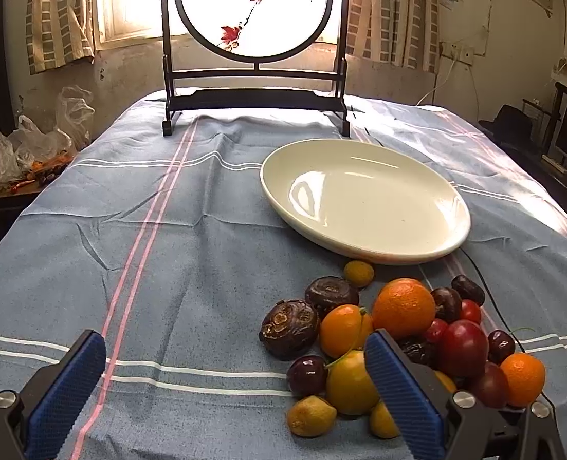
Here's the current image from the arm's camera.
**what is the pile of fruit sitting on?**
a blue cloth with striped lines

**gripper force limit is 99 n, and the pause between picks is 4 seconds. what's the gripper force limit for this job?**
the gripper force limit is 99 n.

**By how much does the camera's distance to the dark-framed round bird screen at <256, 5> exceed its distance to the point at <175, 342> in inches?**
11.0

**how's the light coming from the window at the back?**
very bright, looks washed out

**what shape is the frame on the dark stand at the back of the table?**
it's round, like a ring.

